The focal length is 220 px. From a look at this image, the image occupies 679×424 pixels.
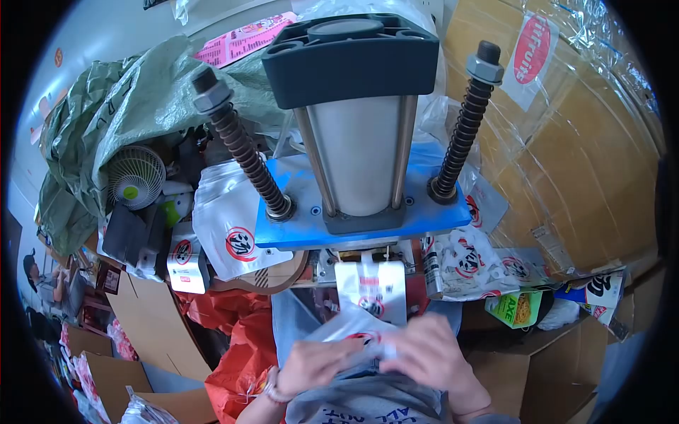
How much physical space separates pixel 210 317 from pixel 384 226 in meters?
1.046

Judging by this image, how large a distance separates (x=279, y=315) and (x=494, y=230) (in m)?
0.508

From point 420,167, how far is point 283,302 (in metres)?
0.448

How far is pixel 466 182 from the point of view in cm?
29.5

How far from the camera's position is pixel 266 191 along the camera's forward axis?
7.74 inches

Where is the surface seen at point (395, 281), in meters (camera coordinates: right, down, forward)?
(0.090, 0.124, 0.341)

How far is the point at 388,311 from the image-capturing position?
0.349 meters

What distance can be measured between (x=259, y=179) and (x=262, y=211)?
0.212 feet

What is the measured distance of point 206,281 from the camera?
42.7cm

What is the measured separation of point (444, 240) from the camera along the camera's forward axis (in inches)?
15.92

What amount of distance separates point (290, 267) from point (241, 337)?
0.626 m

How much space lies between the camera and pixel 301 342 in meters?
0.245

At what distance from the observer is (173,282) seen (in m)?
0.423

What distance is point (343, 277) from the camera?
383mm

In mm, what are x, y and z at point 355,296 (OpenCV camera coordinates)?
(25, 164, 376)

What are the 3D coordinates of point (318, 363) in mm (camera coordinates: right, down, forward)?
(-29, 190, 213)

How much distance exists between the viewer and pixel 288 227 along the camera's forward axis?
0.725 ft
